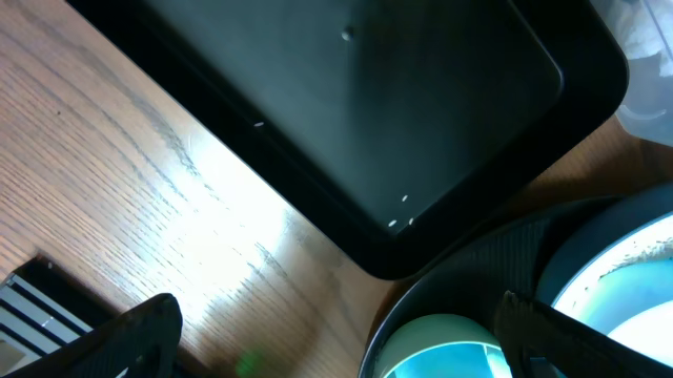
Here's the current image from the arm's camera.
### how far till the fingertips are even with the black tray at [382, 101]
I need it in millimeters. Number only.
160

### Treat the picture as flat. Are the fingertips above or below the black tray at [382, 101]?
below

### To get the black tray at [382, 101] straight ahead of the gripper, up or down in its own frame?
up

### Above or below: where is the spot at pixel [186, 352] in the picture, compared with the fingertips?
below

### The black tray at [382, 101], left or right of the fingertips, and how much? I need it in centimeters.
right by 2.9

